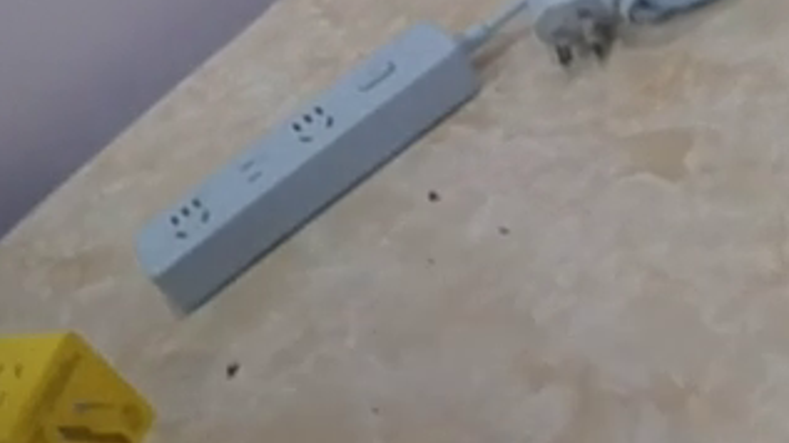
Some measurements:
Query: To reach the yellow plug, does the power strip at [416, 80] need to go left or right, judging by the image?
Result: left
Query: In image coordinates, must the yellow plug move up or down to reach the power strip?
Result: up
